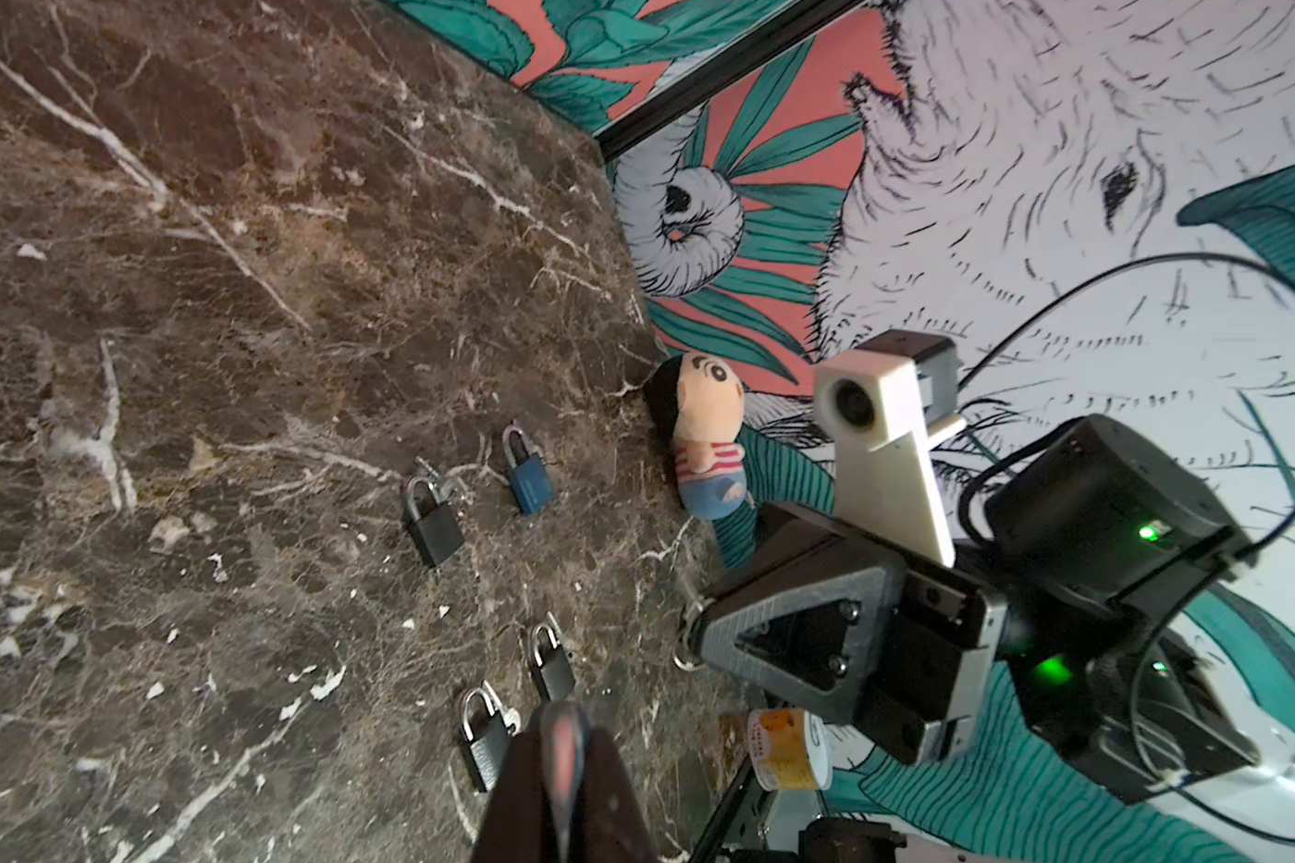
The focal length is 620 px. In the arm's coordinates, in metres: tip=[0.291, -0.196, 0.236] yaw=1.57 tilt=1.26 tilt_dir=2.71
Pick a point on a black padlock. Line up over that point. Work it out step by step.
Black padlock: at (430, 522)
Spot straight below the gripper: (21, 818)
Offset right in the picture ≈ 0.150 m
Offset up in the picture ≈ 0.146 m
Picture right, in the arm's axes = (cos(yaw), sin(yaw)) = (cos(1.57), sin(1.57)) = (0.001, 1.000)
Picture up, in the arm's axes = (-sin(yaw), cos(yaw)) = (-1.000, 0.001)
Move = offset right · picture right + offset up · picture up = 0.150 · (0.001, 1.000) + 0.146 · (-1.000, 0.001) = (-0.146, 0.150) m
Goal = tip + move = (0.291, -0.196) + (-0.146, 0.150) = (0.145, -0.046) m
Length of the move = √((-0.146)² + 0.150²) = 0.209 m
Lined up to begin with (within 0.02 m)? 0.209 ≥ 0.02, so no
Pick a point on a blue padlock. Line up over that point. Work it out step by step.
Blue padlock: at (529, 479)
Spot straight below the gripper: (21, 818)
Offset right in the picture ≈ 0.237 m
Offset up in the picture ≈ 0.207 m
Picture right, in the arm's axes = (cos(yaw), sin(yaw)) = (cos(1.57), sin(1.57)) = (0.001, 1.000)
Picture up, in the arm's axes = (-sin(yaw), cos(yaw)) = (-1.000, 0.001)
Move = offset right · picture right + offset up · picture up = 0.237 · (0.001, 1.000) + 0.207 · (-1.000, 0.001) = (-0.207, 0.237) m
Goal = tip + move = (0.291, -0.196) + (-0.207, 0.237) = (0.084, 0.041) m
Length of the move = √((-0.207)² + 0.237²) = 0.315 m
Lined up to begin with (within 0.02 m)? 0.315 ≥ 0.02, so no
